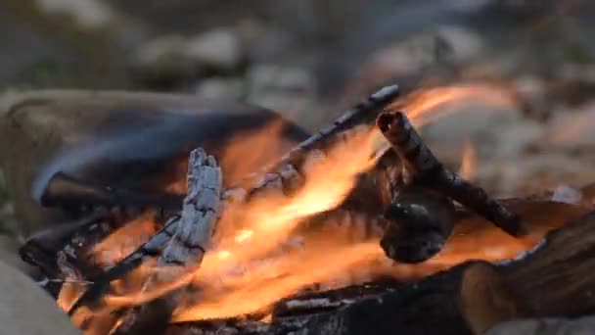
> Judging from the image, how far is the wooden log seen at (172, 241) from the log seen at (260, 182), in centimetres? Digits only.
12.9
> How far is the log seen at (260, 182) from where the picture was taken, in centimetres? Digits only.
145.0
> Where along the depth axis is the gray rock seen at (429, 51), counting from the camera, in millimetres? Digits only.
2523
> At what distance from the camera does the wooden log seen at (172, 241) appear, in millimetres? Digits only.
1356
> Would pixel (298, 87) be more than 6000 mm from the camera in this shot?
nope
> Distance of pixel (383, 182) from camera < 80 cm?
nope
